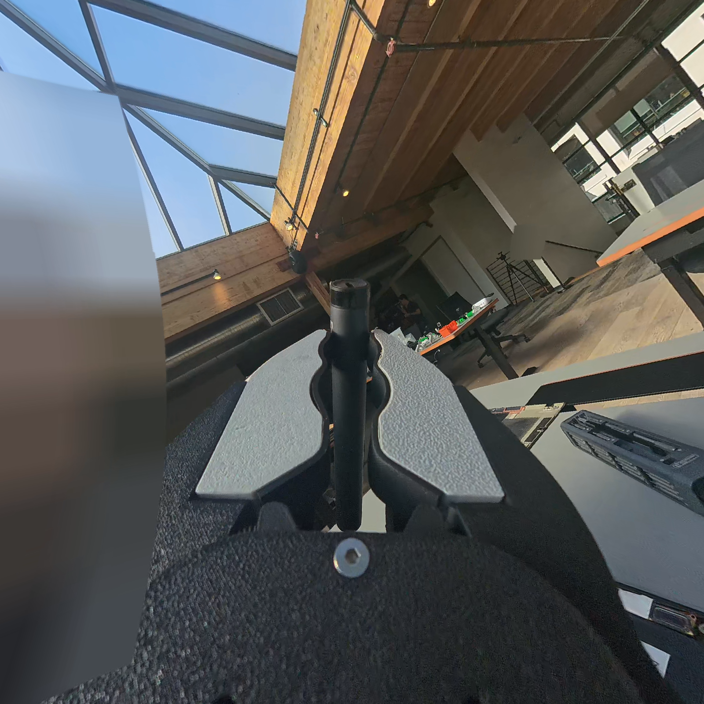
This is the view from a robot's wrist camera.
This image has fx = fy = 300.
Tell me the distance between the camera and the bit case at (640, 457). 0.27 metres.
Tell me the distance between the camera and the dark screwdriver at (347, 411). 0.14 metres.
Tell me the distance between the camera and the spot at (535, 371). 2.73 metres.
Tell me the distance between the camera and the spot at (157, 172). 3.94 metres.
